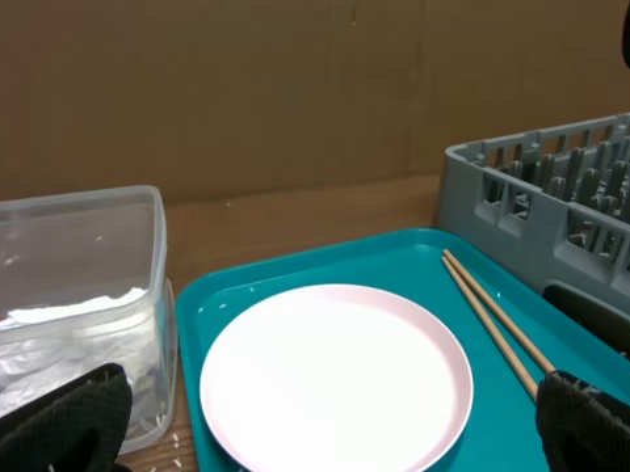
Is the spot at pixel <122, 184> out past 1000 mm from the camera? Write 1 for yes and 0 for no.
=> 0
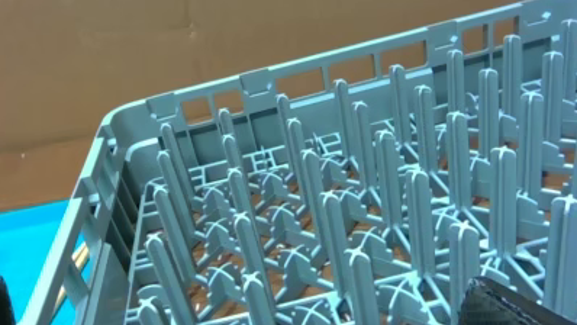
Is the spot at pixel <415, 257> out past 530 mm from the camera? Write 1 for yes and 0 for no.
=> 0
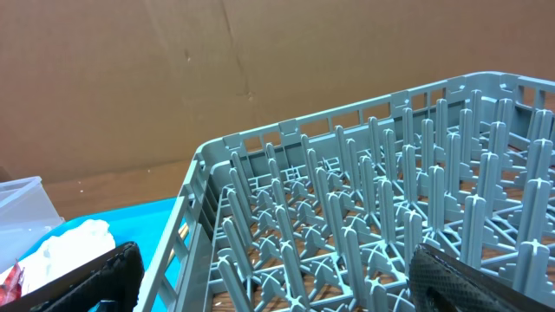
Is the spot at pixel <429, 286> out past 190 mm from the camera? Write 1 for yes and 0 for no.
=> 0
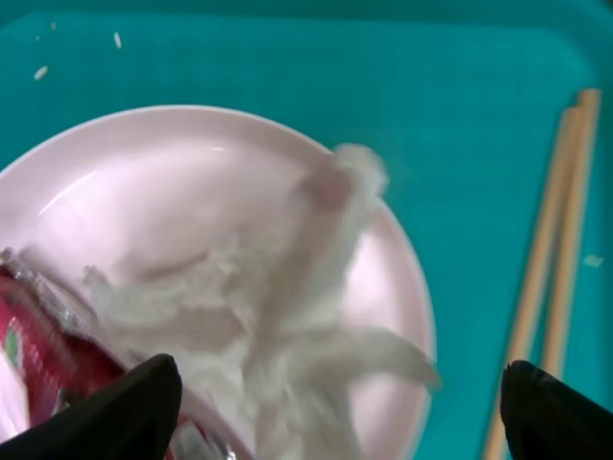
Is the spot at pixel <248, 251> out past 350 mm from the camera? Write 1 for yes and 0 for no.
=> 0
